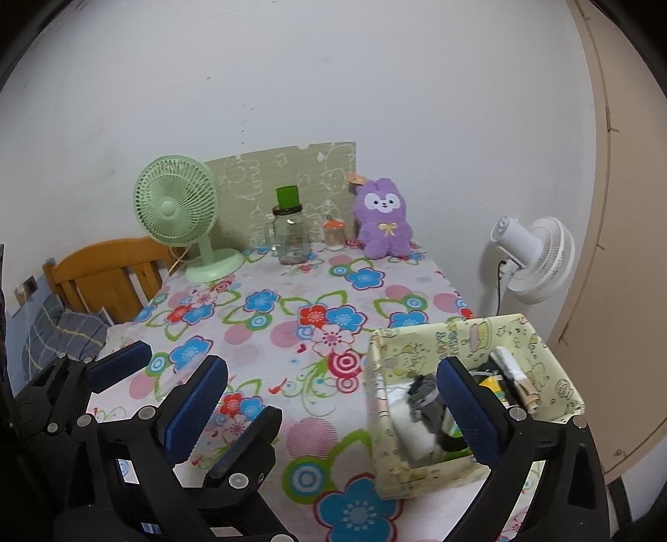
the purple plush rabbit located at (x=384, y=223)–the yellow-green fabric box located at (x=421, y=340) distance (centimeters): 40.4
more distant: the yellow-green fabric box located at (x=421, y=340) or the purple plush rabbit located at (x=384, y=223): purple plush rabbit
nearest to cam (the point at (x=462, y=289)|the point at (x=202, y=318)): point at (x=202, y=318)
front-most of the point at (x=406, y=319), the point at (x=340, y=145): point at (x=406, y=319)
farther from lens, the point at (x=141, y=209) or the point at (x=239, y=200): point at (x=239, y=200)
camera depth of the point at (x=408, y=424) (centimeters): 22.9
